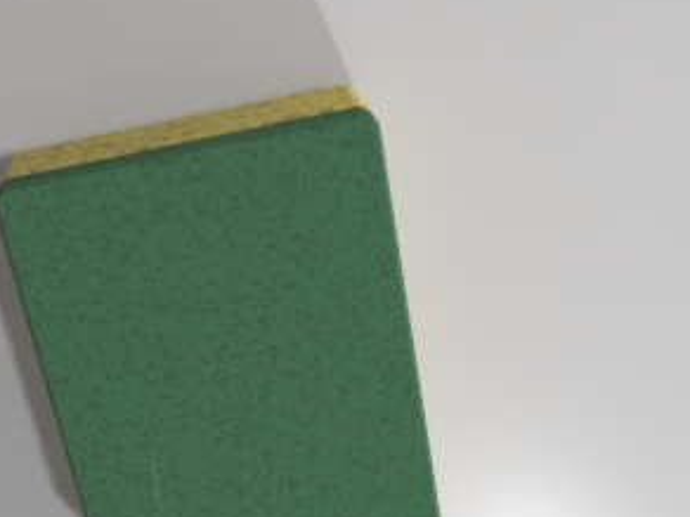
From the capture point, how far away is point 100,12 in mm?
193

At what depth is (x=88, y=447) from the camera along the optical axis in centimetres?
20.1

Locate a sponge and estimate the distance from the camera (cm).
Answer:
(232, 367), 19.9 cm

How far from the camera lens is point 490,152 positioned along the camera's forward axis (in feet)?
0.71

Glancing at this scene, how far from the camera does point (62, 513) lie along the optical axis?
236 millimetres

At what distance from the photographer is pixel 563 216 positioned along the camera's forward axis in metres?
0.23
